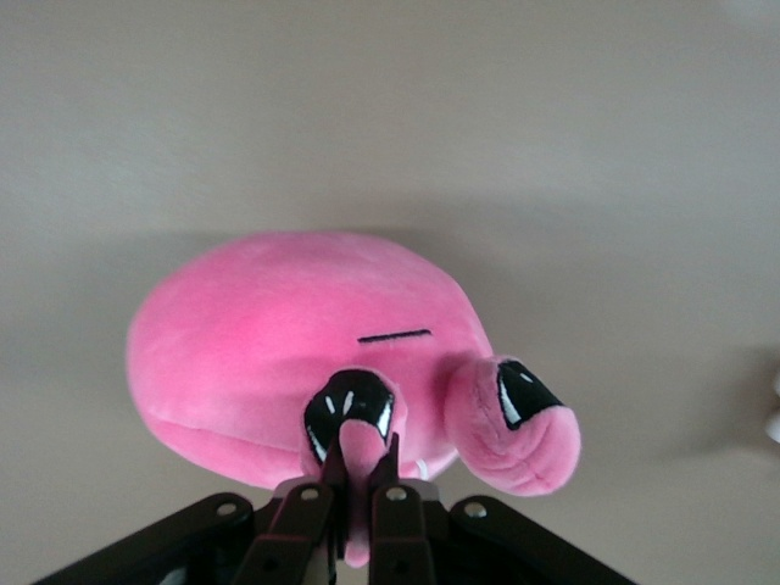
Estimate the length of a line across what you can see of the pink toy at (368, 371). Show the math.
True size ≈ 16.9 cm
Opposite edges: (128, 371), (528, 371)
Size in the image = 528 - 128 = 400 px
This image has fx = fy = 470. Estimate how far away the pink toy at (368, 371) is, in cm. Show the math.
Depth = focal length * true size / size in the image = 470 * 16.9 / 400 = 19.9 cm
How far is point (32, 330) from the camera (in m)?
0.35
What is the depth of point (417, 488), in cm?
13.2
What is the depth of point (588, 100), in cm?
39.8
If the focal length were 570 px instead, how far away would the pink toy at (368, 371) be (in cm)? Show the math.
Depth = focal length * true size / size in the image = 570 * 16.9 / 400 = 24.1 cm
